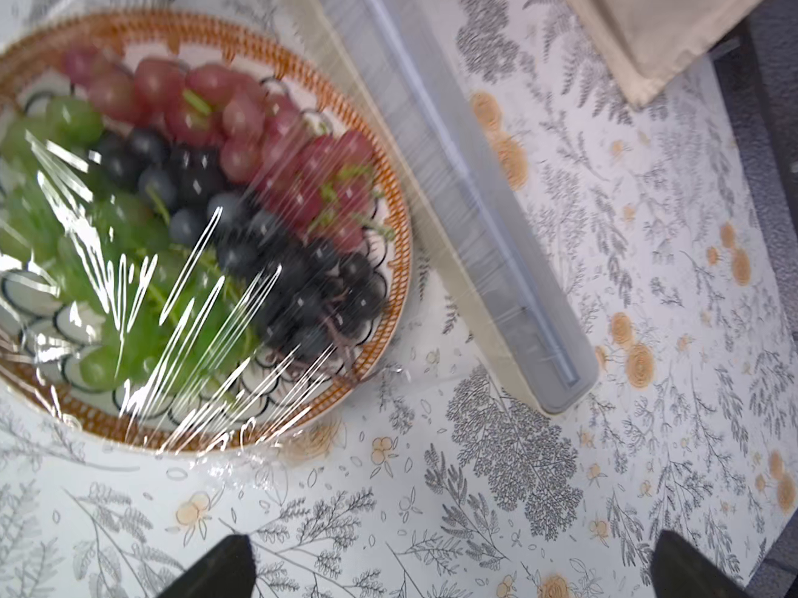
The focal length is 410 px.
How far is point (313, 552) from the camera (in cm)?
25.3
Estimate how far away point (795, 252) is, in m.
0.512
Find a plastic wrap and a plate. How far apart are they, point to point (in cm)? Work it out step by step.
Plastic wrap: at (167, 225), depth: about 19.4 cm
Plate: at (21, 329), depth: about 17.5 cm
Difference in the image plane: about 6.8 cm
Depth difference = 19.4 - 17.5 = 1.9 cm
Straight-line distance = sqrt(difference in the image plane^2 + depth difference^2) = sqrt(6.8^2 + 1.9^2) = 7.1 cm
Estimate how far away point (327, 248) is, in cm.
22.7
